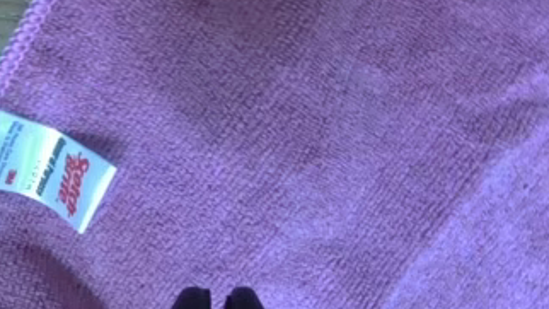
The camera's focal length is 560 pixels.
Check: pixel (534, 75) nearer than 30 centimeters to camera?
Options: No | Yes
Yes
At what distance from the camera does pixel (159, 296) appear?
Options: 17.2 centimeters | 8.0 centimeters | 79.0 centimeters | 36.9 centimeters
17.2 centimeters
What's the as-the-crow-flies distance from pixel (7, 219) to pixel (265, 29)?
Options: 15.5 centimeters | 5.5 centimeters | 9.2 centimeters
9.2 centimeters
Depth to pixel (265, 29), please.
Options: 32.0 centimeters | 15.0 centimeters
15.0 centimeters
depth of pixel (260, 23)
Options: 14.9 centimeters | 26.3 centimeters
14.9 centimeters
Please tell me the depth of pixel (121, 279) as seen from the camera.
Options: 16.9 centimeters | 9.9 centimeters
16.9 centimeters
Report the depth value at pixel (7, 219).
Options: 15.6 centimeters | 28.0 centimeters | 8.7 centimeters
15.6 centimeters
